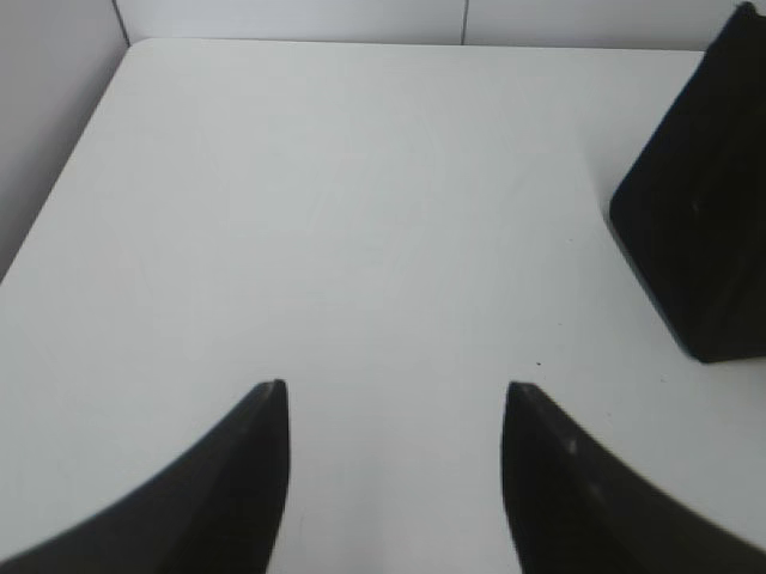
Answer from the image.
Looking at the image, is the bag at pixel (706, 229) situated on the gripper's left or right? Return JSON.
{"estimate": "right"}
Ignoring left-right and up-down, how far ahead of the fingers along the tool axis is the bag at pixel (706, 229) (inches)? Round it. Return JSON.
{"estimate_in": 11}
